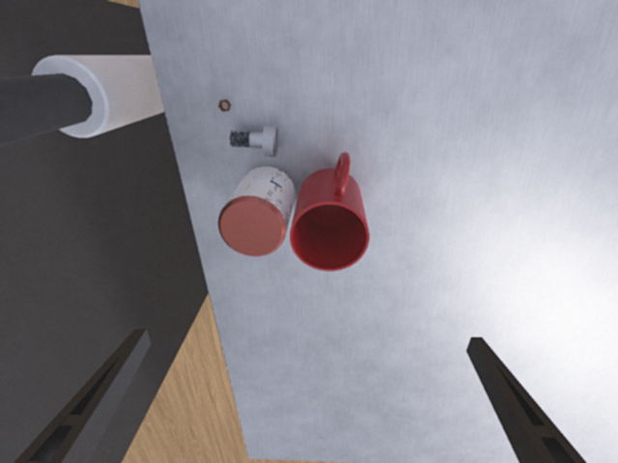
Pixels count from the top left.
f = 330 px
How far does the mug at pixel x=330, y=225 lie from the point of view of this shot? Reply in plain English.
The mug at pixel x=330, y=225 lies at roughly 0.460 m from the camera.

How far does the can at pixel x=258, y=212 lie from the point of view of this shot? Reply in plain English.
The can at pixel x=258, y=212 lies at roughly 0.340 m from the camera.

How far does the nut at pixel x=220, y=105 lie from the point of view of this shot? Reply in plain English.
The nut at pixel x=220, y=105 lies at roughly 0.393 m from the camera.

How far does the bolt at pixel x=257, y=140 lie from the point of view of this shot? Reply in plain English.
The bolt at pixel x=257, y=140 lies at roughly 0.386 m from the camera.

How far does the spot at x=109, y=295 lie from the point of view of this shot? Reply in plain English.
The spot at x=109, y=295 lies at roughly 0.749 m from the camera.

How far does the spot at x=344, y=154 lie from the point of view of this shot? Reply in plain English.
The spot at x=344, y=154 lies at roughly 0.353 m from the camera.

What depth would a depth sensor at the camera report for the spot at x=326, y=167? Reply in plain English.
The spot at x=326, y=167 appears at a camera distance of 0.426 m.

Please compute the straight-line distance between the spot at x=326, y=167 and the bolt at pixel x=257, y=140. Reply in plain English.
The 3D distance between the spot at x=326, y=167 and the bolt at pixel x=257, y=140 comes to 0.096 m.

